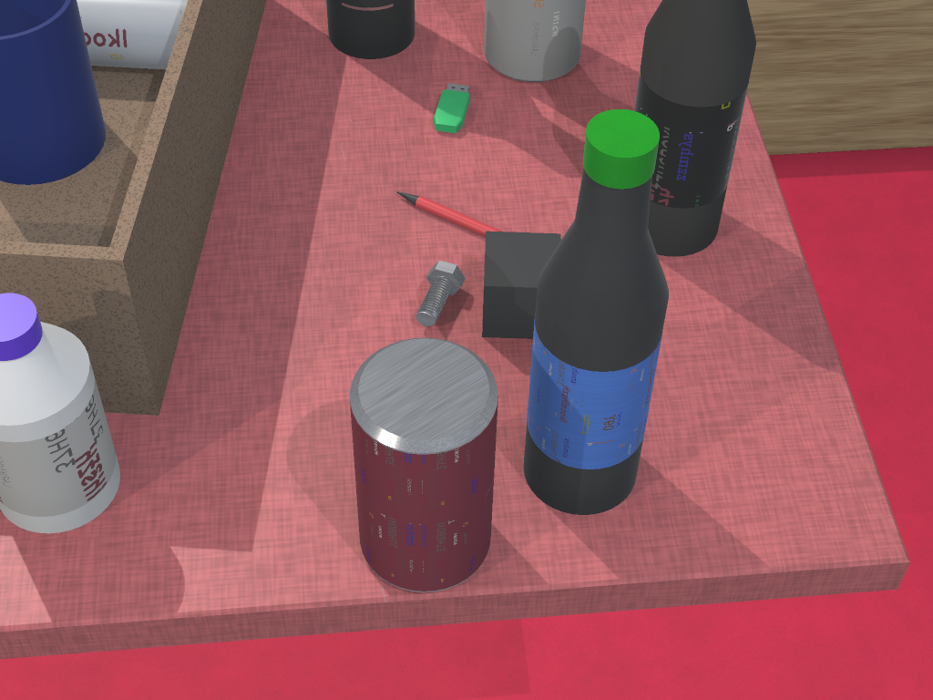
Question: Which would the camera see as farther away: the block seen at x=513, y=281 or the can seen at x=424, y=462? Reply in plain English.
Answer: My answer is the block.

Question: Which would the camera see as farther away: the plug seen at x=452, y=108 or pixel x=97, y=376? Reply in plain English.
Answer: My answer is the plug seen at x=452, y=108.

Question: Which would the camera see as farther away: the bolt seen at x=439, y=291 or pixel x=84, y=389? Reply in plain English.
Answer: My answer is the bolt seen at x=439, y=291.

Question: Which would the camera see as farther away: pixel x=707, y=353 or pixel x=784, y=144? Reply in plain English.
Answer: My answer is pixel x=784, y=144.

Question: How far is the bolt seen at x=439, y=291 to the block seen at x=513, y=281? Report lengths in centimeters. Reply in plain English.
Answer: Somewhere around 5 centimeters.

Question: how far is the can seen at x=424, y=462 from the plug seen at x=452, y=108 in real life
Report lengths in centimeters. Reply in plain English.
Answer: About 37 centimeters, straight-line.

